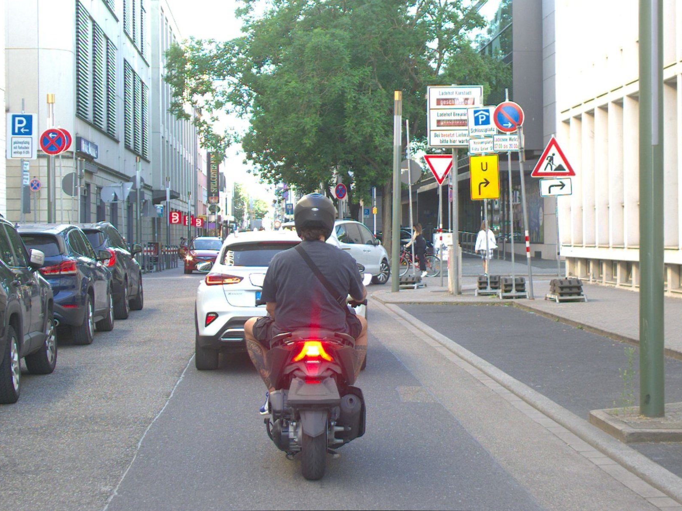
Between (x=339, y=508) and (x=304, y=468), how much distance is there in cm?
72

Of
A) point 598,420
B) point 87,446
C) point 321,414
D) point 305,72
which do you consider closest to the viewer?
point 321,414

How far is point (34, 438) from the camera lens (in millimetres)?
10845

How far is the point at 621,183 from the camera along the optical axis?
103 ft

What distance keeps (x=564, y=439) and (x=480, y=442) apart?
680mm

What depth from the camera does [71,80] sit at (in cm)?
4936

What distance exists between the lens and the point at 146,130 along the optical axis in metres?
74.0

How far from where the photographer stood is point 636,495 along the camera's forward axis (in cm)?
870

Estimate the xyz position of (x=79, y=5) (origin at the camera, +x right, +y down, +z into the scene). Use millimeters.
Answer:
(-8881, -8457, 49645)

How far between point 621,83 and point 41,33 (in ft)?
79.4

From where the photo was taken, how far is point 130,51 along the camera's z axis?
65764 millimetres

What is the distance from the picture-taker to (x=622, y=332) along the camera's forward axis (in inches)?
761

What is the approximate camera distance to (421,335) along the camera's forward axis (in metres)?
21.5

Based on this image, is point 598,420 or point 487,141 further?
point 487,141

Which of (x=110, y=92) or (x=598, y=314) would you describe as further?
(x=110, y=92)

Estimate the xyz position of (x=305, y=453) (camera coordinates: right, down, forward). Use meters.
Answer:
(-0.21, 1.14, 8.50)

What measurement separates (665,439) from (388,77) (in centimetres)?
4119

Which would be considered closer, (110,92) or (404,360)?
(404,360)

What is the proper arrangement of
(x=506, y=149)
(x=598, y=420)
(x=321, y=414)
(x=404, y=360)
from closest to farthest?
(x=321, y=414) < (x=598, y=420) < (x=404, y=360) < (x=506, y=149)

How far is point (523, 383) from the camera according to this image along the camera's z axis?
14.6 meters

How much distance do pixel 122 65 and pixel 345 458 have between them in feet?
180

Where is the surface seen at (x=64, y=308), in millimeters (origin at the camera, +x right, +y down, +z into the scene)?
(-2948, 564, 15584)

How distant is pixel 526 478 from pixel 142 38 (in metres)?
63.6
